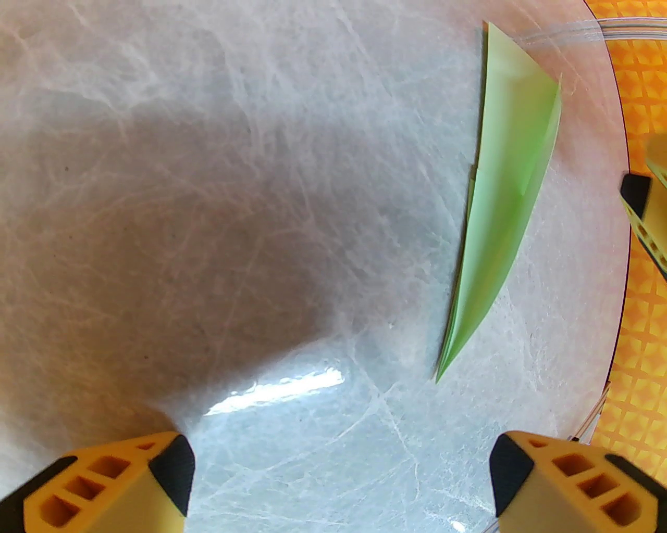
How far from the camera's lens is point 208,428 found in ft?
0.326

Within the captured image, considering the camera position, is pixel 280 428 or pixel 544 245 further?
pixel 544 245

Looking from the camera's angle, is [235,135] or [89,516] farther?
[235,135]

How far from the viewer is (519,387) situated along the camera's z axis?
0.689 feet

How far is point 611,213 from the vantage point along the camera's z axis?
30.4 centimetres

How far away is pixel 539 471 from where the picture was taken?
0.204 feet

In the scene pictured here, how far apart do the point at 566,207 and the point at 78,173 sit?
28.2cm

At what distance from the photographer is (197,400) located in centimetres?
9.6

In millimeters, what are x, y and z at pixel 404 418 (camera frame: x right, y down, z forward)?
(33, 63, 147)

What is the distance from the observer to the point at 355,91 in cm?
10.8

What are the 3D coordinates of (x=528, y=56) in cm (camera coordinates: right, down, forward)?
(13.4, -15.1, 16.8)

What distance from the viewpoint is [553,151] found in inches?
7.58

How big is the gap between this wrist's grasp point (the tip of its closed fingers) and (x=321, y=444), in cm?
3.8

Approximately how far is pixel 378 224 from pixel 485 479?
0.734ft

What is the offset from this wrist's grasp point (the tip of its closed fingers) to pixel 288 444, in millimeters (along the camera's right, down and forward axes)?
(-10, 14, 25)

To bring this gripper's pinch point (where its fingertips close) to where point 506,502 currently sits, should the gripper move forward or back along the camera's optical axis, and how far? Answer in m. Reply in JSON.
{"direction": "back", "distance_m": 0.019}

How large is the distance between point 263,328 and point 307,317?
0.050 feet

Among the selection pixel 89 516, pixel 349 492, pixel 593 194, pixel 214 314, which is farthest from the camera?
pixel 593 194

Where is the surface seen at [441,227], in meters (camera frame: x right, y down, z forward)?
(0.045, -0.021, 0.139)

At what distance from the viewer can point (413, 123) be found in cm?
12.3

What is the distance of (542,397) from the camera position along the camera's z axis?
0.801 ft

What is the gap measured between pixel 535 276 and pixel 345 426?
0.153 meters

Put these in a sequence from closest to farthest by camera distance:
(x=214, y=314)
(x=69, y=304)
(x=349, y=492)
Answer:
(x=69, y=304) → (x=214, y=314) → (x=349, y=492)

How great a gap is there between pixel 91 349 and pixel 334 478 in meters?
0.109

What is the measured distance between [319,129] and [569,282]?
24.2 cm

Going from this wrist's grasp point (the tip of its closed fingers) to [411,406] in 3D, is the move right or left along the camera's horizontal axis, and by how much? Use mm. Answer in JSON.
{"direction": "right", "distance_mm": 41}
